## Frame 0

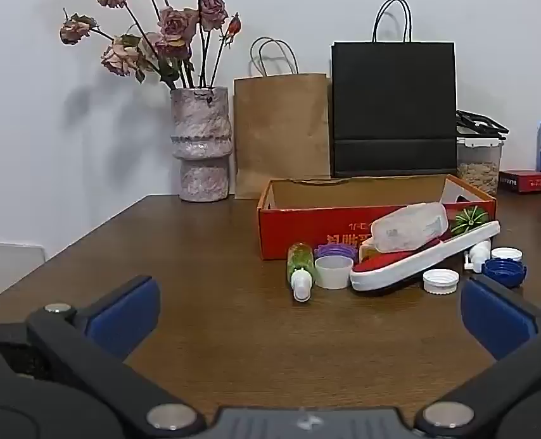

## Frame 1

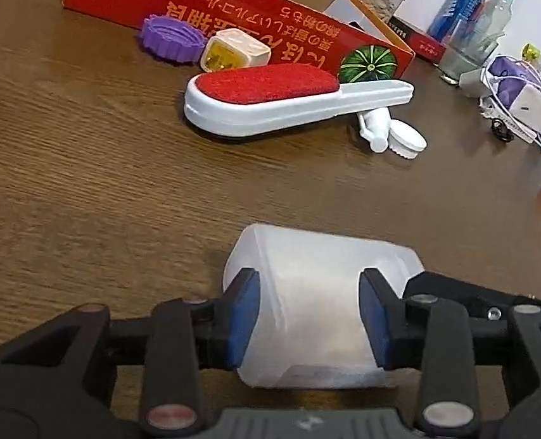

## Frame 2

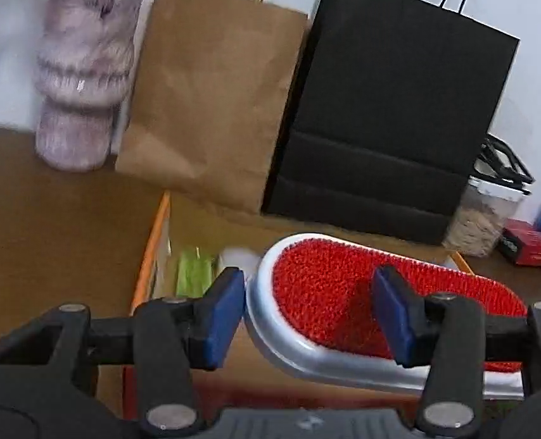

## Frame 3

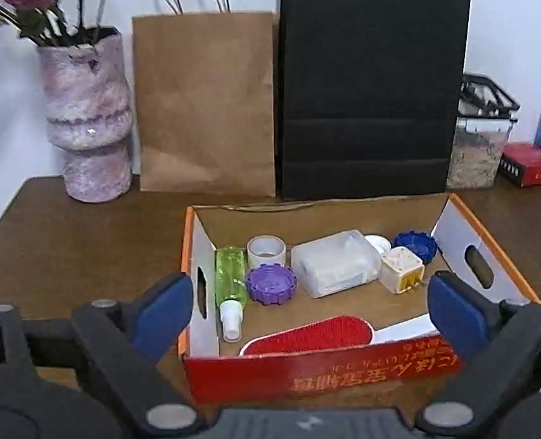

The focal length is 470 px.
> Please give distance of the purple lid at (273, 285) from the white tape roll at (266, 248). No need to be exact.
around 7 cm
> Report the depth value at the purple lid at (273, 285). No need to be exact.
around 50 cm
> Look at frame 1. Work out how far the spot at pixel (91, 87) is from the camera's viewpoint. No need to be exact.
around 28 cm
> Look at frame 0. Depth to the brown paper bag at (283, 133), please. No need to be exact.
around 98 cm
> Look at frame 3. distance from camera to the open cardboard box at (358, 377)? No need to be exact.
around 39 cm
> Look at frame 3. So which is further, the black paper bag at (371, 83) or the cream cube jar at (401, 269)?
the black paper bag
